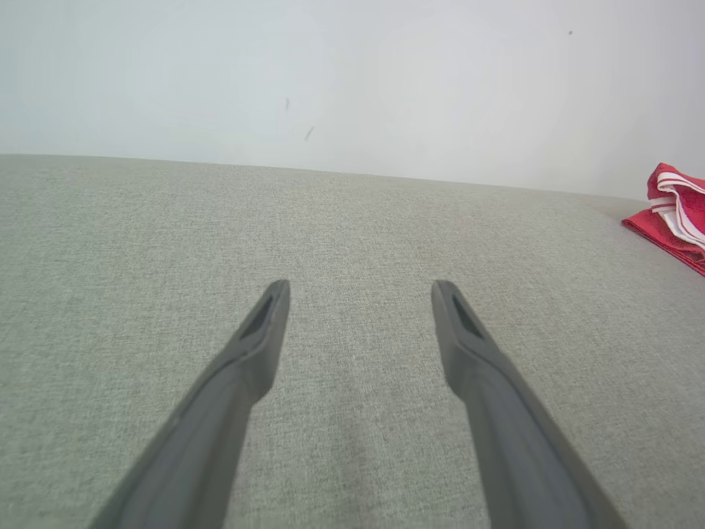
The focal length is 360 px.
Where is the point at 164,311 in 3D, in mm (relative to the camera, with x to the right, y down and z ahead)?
(-97, 24, 181)

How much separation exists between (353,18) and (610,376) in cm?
45.9

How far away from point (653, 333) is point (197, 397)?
0.989ft

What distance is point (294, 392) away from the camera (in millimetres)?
159

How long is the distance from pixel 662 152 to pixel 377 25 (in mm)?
643

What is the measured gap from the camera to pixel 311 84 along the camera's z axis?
0.459 metres

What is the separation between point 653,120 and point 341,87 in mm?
596

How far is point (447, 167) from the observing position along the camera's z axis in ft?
1.902

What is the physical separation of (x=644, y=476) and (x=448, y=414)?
0.334 feet

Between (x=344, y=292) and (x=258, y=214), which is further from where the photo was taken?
(x=258, y=214)

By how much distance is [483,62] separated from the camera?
50.0cm

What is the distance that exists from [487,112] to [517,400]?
1.886 feet

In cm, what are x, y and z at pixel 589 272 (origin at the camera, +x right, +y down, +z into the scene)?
(20.0, 0.6, 28.9)

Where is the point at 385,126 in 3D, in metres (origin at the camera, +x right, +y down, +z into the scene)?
(0.049, -0.202, 0.516)

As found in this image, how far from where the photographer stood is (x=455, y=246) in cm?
28.1

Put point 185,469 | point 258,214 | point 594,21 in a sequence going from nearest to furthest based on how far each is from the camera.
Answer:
point 185,469 < point 258,214 < point 594,21

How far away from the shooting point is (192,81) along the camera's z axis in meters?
0.423

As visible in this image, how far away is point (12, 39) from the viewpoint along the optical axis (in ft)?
1.165

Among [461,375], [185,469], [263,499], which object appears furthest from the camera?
[263,499]

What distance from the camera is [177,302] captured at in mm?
188

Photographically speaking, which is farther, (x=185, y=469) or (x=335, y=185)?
(x=335, y=185)

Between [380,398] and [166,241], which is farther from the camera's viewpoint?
[166,241]

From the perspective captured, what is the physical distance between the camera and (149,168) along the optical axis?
1.036 feet
